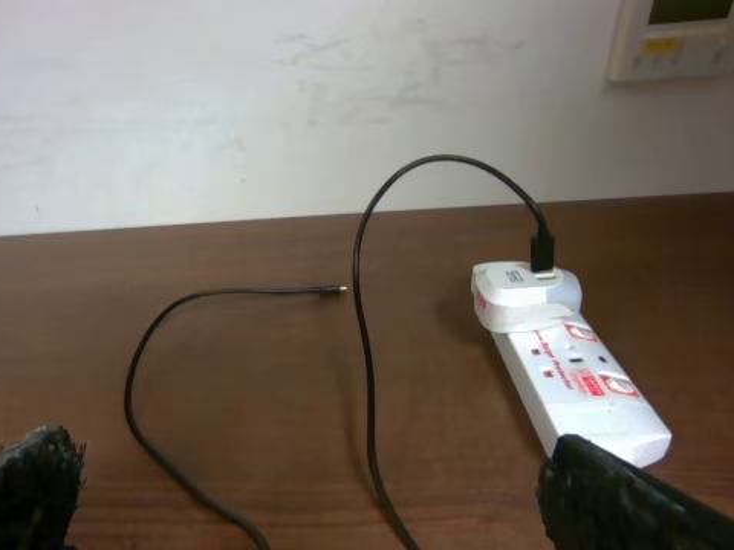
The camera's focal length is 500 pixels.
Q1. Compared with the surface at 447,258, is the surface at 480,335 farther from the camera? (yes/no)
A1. no

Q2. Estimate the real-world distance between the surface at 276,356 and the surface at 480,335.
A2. I get 16.4 cm.

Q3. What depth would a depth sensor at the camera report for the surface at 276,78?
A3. About 53.6 cm from the camera.

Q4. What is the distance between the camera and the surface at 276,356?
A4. I'd say 38.5 cm.

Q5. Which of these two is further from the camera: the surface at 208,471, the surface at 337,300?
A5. Looks like the surface at 337,300.

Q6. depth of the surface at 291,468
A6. The surface at 291,468 sits about 29.4 cm away.

